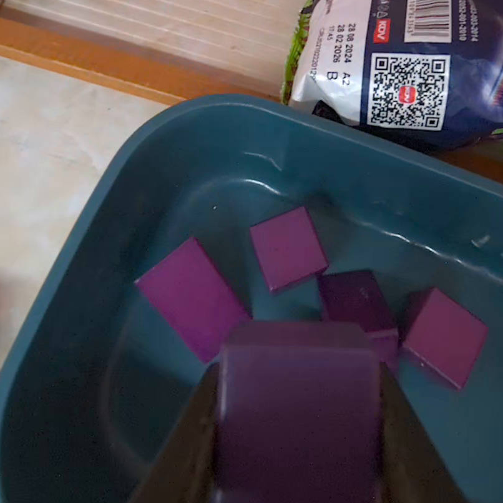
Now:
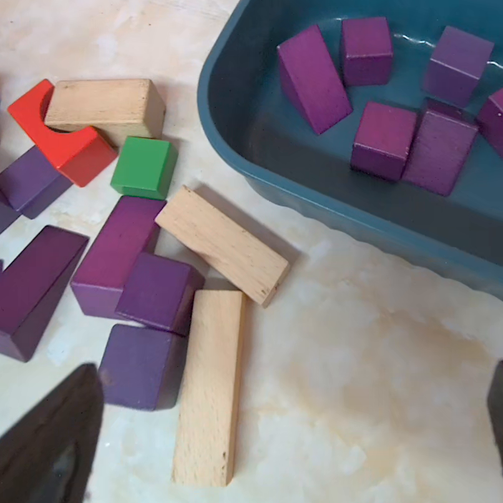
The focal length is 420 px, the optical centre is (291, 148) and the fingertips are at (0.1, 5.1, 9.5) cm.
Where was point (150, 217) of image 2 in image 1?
out of view
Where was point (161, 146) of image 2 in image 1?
out of view
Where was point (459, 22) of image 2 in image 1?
[386, 203]
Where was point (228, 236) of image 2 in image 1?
out of view
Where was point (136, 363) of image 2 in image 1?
out of view
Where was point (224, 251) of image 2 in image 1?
out of view
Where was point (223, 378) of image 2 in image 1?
out of view
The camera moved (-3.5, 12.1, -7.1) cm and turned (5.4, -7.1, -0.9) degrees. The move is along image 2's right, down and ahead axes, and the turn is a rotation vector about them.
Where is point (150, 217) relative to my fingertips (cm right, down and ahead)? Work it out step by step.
Same point in image 1: out of view, so can't triangulate
Depth by eye ≈ 24.1 cm
Right of the camera ≈ -8.1 cm
Down from the camera ≈ 3.7 cm
From the fingertips = (right, down, depth) − fingertips = (-8.1, 3.7, 24.1) − (0.1, 5.1, 9.5) = (-8.2, -1.4, 14.6) cm
Between the fingers? no
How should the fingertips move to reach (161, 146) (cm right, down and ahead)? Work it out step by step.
Same point in image 1: out of view, so can't triangulate
Depth by eye ≈ 25.2 cm
Right of the camera = (x − centre x) × depth / focal length = (161 − 291) × 25.2 / 420 = -7.8 cm
Down from the camera = (y − centre y) × depth / focal length = (146 − 148) × 25.2 / 420 = -0.1 cm
From the fingertips = (right, down, depth) − fingertips = (-7.8, -0.1, 25.2) − (0.1, 5.1, 9.5) = (-7.9, -5.2, 15.7) cm
Between the fingers? no
